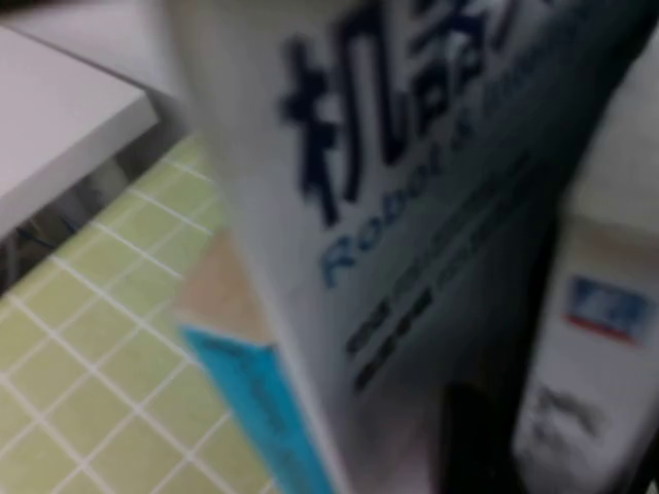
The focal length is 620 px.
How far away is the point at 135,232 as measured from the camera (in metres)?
0.480

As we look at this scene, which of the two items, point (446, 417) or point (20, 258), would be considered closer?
point (446, 417)

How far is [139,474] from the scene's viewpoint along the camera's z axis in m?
0.355

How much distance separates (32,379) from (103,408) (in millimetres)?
61

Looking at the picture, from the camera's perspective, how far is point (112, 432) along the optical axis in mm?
374

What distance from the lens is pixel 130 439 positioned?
1.209 feet

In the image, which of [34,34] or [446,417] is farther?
[34,34]

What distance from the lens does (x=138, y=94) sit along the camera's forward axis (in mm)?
594

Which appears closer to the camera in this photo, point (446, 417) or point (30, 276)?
point (446, 417)

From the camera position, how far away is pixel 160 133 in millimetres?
647

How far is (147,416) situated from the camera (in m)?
0.376

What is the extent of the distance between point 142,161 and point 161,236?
21.6cm

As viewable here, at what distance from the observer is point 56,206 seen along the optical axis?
598 mm

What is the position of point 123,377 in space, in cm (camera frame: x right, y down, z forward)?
(-12.6, 7.8, 39.6)

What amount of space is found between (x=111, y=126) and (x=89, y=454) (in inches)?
12.81

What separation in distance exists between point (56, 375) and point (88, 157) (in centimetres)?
24.2

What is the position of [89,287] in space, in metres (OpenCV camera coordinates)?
(-0.167, 0.024, 0.451)

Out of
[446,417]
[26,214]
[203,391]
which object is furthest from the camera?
[26,214]

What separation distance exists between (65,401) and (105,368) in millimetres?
30

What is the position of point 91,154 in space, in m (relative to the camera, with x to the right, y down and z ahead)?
(-0.213, -0.092, 0.578)

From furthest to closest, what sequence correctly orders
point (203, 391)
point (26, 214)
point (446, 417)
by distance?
point (26, 214), point (203, 391), point (446, 417)

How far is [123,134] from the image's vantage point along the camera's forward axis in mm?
594

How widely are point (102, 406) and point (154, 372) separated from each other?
0.036m
